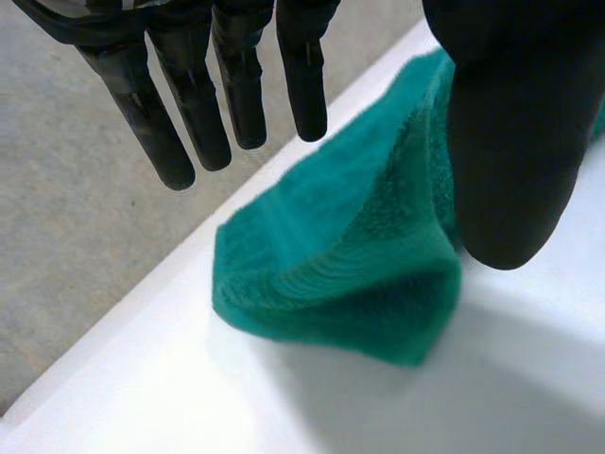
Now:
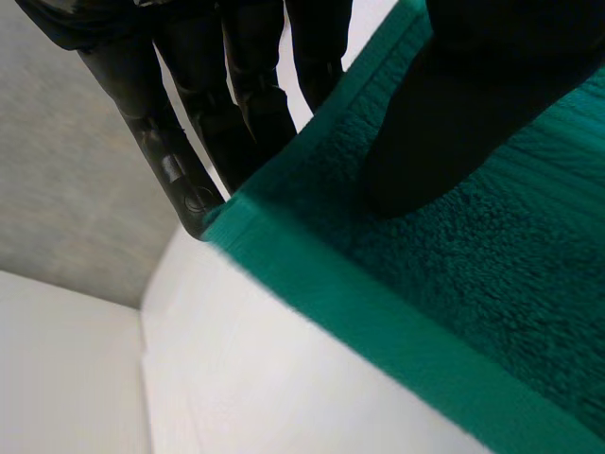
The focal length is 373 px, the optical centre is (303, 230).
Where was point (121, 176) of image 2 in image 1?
[45, 260]
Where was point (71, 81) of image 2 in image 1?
[30, 158]
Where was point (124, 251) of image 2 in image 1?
[13, 342]
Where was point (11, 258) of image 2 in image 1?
out of view
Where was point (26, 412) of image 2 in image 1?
out of view
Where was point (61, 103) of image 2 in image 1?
[11, 175]
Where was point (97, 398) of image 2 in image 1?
out of view
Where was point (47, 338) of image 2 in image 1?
out of view
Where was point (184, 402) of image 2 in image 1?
out of view
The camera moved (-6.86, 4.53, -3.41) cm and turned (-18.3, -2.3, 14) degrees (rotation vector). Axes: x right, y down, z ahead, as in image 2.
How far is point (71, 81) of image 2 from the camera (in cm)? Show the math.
In image 1: (30, 158)
Lens distortion: small
Without the rotation = (30, 158) rotated by (18.3, 2.3, -14) degrees = (5, 102)
Shift in x = 5 − 71 = -66 px
Pixels from centre = 5 − 303 = -298 px
Depth = (focal length × move right − pixels from centre × move ahead) / shift = (373 × (-6.86) − (-298) × (-3.41)) / (-66) = (-2558.78 − 1016.18) / (-66) = -3574.96 / (-66) = 54.2 cm
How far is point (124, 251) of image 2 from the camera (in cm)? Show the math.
In image 1: (13, 342)
Lens distortion: small
Without the rotation = (13, 342) rotated by (18.3, 2.3, -14) degrees = (73, 278)
Shift in x = 73 − 124 = -51 px
Pixels from centre = 73 − 303 = -230 px
Depth = (focal length × move right − pixels from centre × move ahead) / shift = (373 × (-6.86) − (-230) × (-3.41)) / (-51) = (-2558.78 − 784.3) / (-51) = -3343.08 / (-51) = 65.6 cm
